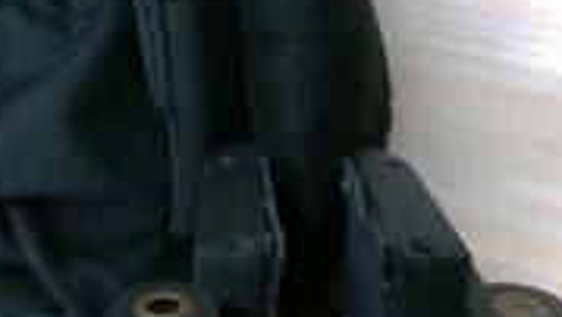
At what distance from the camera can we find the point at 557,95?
0.447 ft

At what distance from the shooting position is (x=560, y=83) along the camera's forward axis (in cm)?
13.6

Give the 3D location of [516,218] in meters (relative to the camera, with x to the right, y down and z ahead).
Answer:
(0.047, 0.012, 0.141)

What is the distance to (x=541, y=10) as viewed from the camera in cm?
13.5

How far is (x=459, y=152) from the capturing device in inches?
5.64

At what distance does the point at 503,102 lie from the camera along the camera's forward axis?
0.457 feet

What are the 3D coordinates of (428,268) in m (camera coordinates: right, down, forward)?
(0.016, 0.012, 0.074)

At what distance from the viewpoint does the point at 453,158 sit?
0.472 feet

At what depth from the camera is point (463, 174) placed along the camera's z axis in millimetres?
143

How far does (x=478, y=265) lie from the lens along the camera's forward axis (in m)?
0.145

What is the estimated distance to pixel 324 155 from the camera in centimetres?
10.0

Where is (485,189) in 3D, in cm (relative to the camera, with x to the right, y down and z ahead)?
(4.1, 0.6, 14.2)
